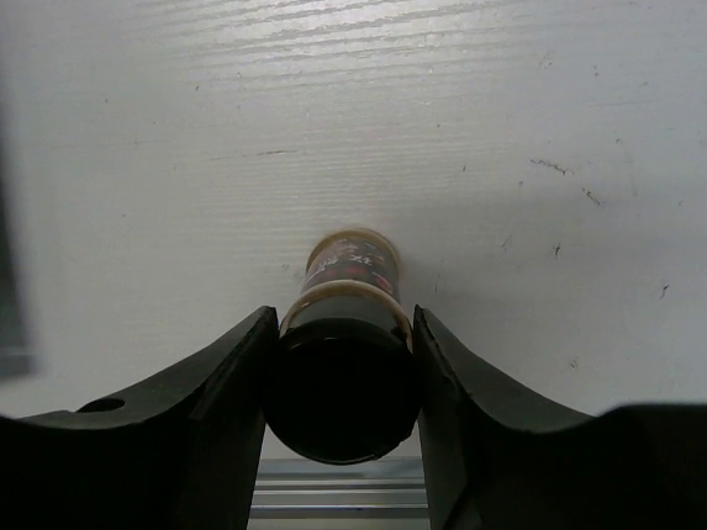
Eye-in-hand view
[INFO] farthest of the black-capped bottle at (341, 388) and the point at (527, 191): The point at (527, 191).
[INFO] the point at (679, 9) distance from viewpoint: 6.9 in.
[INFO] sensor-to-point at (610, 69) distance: 7.2 in.
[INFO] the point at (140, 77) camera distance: 8.0 in.
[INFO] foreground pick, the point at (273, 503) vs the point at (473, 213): The point at (473, 213).
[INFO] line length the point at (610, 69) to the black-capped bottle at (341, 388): 6.3 in.
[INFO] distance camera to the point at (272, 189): 8.3 in.
